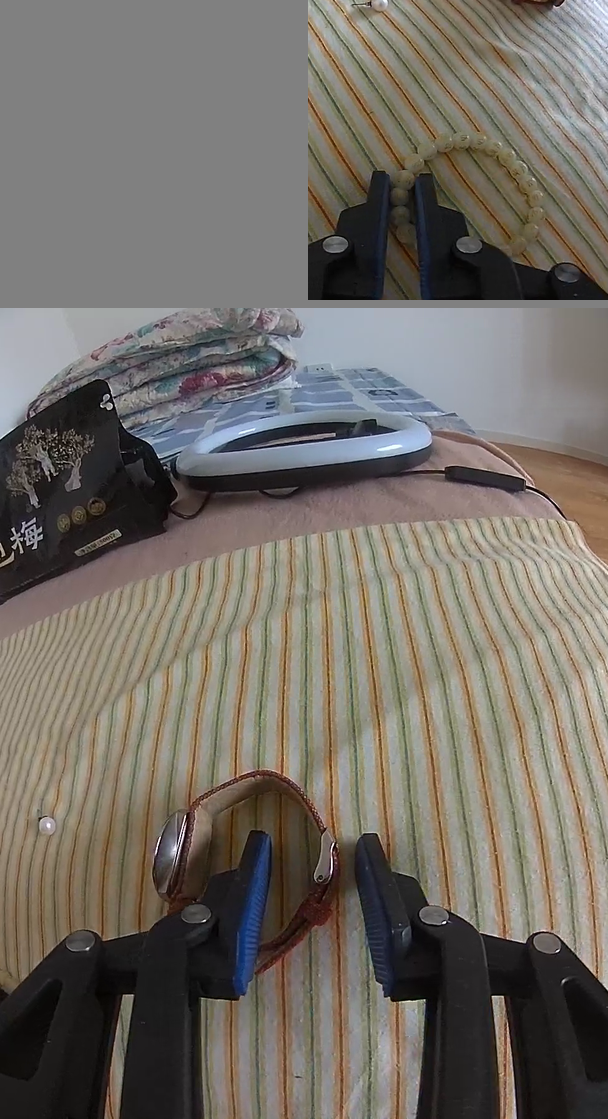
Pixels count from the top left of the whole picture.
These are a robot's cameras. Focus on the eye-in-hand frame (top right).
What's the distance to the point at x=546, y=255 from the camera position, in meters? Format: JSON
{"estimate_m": 0.128}

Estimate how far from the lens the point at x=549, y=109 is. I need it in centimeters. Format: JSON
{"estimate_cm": 15.6}

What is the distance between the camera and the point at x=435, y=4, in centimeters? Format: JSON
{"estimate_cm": 16.3}

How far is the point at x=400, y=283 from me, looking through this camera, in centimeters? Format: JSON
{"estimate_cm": 10.9}

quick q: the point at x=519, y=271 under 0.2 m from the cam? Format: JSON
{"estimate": true}

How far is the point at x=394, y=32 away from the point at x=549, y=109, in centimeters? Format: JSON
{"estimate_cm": 8.6}

